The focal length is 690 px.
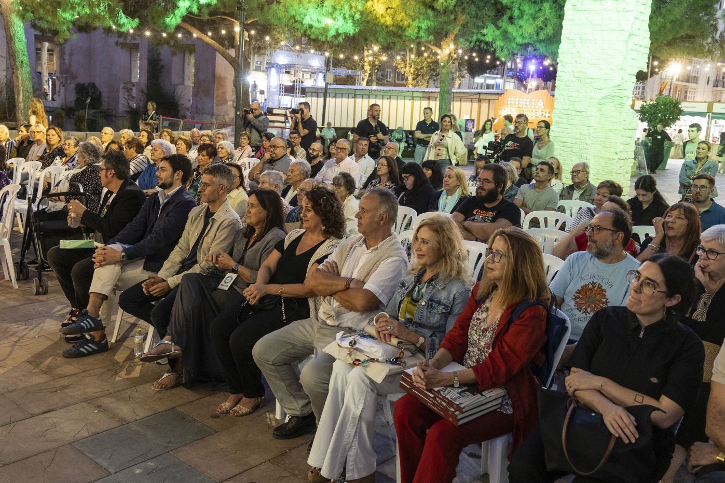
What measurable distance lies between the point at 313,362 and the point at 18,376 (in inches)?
80.2

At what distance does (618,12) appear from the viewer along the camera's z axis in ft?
33.2

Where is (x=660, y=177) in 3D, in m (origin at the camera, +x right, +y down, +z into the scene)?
(8.03, -1.73, 18.52)

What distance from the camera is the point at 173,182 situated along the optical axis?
4.85 metres

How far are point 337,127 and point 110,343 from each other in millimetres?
16787

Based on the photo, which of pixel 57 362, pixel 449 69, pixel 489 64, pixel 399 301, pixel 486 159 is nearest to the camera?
pixel 399 301

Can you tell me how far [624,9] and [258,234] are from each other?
26.6 feet

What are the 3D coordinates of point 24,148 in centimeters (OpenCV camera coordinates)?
(-476, -132, 961)

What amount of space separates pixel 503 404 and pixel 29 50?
66.9ft

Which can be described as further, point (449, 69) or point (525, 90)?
point (525, 90)

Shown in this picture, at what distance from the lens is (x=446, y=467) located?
2.71 metres

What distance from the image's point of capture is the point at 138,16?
54.2ft

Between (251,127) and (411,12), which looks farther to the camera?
(411,12)

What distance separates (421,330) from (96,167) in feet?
13.3

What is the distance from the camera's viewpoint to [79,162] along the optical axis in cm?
677

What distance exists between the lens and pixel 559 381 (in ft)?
11.7

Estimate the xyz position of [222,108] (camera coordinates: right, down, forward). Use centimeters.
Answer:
(-513, -488, 2504)

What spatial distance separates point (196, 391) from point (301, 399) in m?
0.84

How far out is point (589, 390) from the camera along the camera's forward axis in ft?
8.44

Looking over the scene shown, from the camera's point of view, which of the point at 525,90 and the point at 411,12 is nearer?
the point at 411,12

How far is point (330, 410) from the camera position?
10.3 ft

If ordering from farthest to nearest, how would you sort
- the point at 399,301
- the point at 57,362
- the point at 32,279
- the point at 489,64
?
the point at 489,64 > the point at 32,279 > the point at 57,362 > the point at 399,301

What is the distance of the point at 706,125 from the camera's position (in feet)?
96.5
